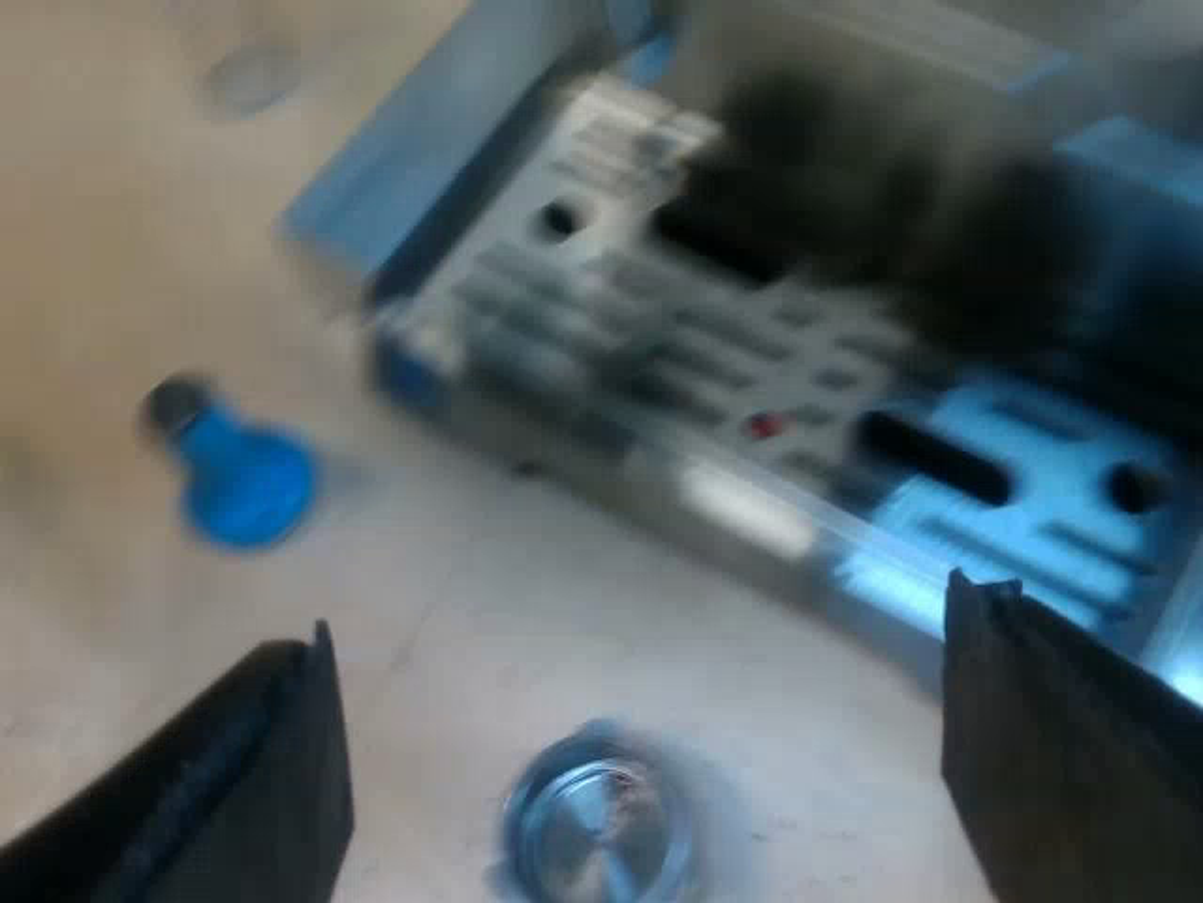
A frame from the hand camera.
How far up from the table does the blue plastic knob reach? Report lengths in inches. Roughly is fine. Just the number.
3
